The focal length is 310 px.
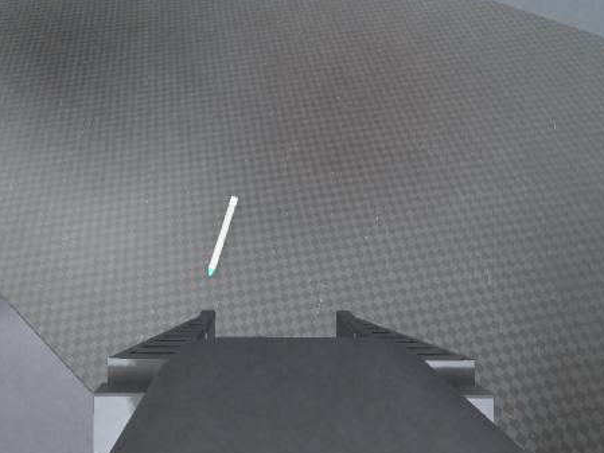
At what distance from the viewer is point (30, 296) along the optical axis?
0.350m

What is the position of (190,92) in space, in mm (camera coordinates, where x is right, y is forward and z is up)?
(-197, 502, 234)

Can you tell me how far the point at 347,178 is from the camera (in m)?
0.468

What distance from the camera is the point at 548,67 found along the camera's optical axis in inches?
23.60

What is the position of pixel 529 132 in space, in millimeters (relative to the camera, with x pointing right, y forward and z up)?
(342, 535, 149)

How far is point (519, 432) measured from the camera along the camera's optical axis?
0.372 metres

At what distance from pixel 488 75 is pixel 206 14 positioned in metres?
0.540

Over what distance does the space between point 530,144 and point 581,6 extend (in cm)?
235.2

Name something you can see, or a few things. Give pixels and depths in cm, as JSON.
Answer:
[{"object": "pen", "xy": [222, 235], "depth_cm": 40.2}]

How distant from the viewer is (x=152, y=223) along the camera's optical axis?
0.405 m

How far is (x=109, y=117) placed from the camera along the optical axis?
1.525 feet

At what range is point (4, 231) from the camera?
0.374 metres

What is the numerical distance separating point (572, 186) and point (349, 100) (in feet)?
1.102

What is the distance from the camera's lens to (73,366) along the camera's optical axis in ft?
1.085
